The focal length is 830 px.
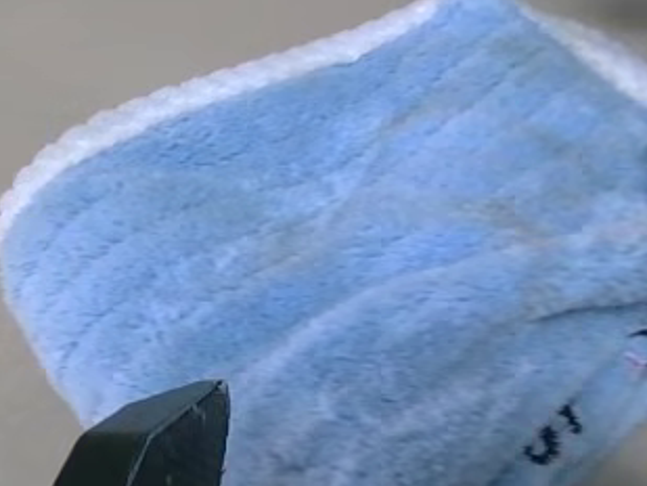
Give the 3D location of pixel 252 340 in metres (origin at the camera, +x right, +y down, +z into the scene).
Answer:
(-0.012, 0.017, 0.145)

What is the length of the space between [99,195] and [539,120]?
0.102 metres

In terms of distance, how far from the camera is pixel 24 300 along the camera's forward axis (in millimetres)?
168

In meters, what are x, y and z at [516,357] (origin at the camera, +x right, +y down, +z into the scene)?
(0.033, 0.020, 0.139)

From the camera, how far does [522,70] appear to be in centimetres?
20.9

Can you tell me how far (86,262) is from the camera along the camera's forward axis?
0.164m

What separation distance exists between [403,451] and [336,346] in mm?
22

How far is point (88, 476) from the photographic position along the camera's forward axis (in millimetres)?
71

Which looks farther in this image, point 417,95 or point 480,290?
point 417,95

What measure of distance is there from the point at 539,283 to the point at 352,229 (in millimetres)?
42

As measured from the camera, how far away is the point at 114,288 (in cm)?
15.9

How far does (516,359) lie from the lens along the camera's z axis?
13.8 centimetres

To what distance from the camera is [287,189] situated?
189 mm

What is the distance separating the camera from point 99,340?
15.1 cm

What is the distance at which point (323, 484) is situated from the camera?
118mm

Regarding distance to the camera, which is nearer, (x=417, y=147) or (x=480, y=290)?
(x=480, y=290)

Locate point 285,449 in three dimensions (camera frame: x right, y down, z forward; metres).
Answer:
(-0.006, 0.031, 0.123)

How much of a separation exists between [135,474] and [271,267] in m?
0.092

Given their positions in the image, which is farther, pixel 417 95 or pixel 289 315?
pixel 417 95

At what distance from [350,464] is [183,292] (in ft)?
0.172

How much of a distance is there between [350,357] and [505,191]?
70 millimetres
